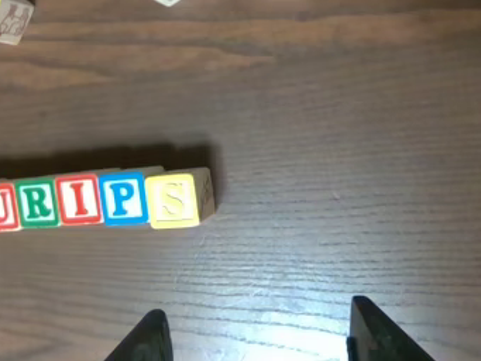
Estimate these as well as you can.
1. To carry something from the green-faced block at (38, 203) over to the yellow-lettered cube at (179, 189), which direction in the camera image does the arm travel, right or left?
Right.
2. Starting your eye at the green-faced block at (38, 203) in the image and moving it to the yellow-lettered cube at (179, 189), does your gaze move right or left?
Right.
